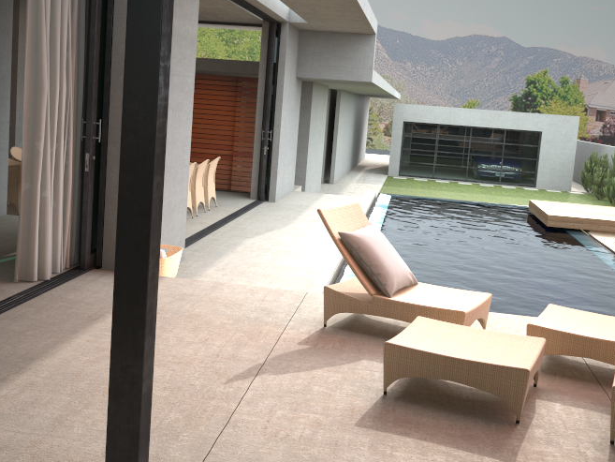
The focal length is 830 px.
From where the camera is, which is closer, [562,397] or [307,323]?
[562,397]

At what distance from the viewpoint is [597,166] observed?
1170 inches

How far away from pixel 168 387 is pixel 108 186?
3.01 m

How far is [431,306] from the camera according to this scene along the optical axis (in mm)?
5496

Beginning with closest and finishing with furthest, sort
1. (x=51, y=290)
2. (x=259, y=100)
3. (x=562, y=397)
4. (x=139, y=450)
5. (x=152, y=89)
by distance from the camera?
(x=152, y=89) → (x=139, y=450) → (x=562, y=397) → (x=51, y=290) → (x=259, y=100)

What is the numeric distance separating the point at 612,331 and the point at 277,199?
1052 centimetres

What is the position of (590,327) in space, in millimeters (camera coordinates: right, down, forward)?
(1799, 612, 5369)

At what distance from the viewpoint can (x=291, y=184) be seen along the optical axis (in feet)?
56.0

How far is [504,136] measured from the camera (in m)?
31.4

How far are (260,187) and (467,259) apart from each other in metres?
5.35

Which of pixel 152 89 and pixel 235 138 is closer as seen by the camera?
pixel 152 89

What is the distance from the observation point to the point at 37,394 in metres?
4.15

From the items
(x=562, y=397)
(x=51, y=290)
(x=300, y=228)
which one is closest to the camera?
(x=562, y=397)

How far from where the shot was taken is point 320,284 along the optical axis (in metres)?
8.63

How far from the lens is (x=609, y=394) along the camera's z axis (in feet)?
16.1

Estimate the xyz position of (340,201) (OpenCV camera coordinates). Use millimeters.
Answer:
(633, -568, 16119)

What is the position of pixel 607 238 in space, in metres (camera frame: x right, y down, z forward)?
(4.96, 0.12, 13.87)

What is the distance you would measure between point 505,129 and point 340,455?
28.9m

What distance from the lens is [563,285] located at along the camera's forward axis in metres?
9.66

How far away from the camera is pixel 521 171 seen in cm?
3143

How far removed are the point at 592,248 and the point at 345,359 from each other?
28.0 feet

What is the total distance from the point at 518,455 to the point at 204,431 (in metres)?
1.46
